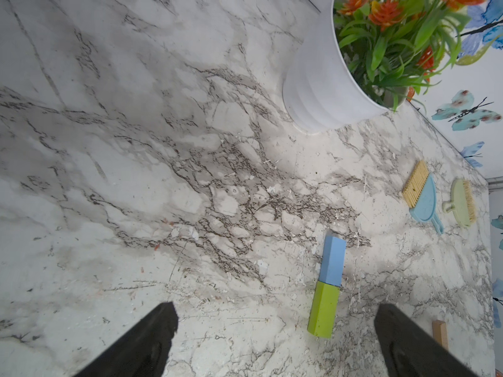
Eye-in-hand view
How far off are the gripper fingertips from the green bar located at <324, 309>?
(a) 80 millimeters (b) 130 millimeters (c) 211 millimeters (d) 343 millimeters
c
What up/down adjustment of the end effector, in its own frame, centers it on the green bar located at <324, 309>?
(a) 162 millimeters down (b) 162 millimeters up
a
